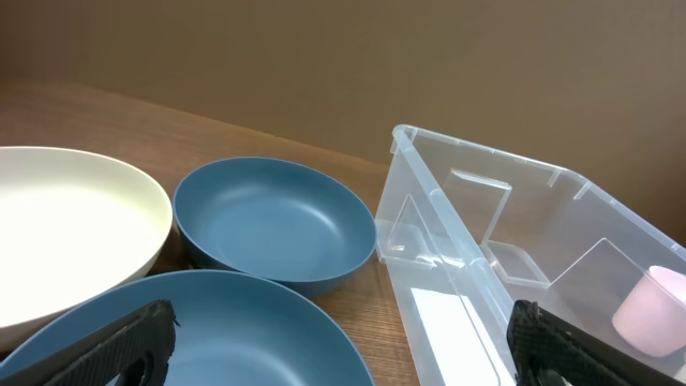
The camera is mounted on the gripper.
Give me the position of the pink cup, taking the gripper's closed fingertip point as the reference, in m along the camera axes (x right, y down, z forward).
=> (0.281, 0.082, 0.222)
